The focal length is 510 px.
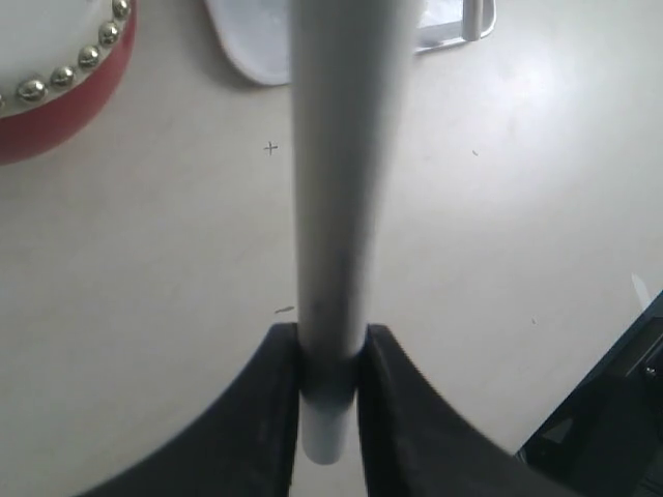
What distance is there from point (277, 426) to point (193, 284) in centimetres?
23.6

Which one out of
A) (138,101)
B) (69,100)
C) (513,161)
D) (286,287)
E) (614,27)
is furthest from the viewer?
(614,27)

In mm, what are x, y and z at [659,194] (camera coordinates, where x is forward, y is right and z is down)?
(577, 369, -35)

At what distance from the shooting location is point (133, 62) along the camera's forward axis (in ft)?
0.95

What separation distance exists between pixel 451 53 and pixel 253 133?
19.5cm

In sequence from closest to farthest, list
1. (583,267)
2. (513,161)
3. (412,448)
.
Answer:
(412,448)
(513,161)
(583,267)

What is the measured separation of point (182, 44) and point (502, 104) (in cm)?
28.0

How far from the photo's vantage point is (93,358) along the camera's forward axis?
0.889 feet

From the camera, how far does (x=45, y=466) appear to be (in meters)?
0.26

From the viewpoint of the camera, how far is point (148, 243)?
11.37 inches

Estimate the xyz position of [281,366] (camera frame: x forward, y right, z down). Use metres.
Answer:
(0.093, -0.009, 0.026)

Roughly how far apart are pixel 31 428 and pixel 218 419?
0.23m

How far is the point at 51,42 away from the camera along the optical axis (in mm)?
173

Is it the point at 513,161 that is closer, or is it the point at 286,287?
the point at 286,287

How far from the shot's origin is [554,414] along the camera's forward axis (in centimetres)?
46.7

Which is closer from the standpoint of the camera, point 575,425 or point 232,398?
point 232,398

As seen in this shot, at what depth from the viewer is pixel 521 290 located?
449mm

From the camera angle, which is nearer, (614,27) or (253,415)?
(253,415)

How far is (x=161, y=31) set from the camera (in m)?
0.30

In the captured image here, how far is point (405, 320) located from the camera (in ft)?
1.25

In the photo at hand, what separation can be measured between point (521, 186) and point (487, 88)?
0.09 meters

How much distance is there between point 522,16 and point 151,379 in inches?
17.05

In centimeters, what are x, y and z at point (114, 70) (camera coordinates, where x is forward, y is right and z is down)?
(20.3, -8.5, -6.1)
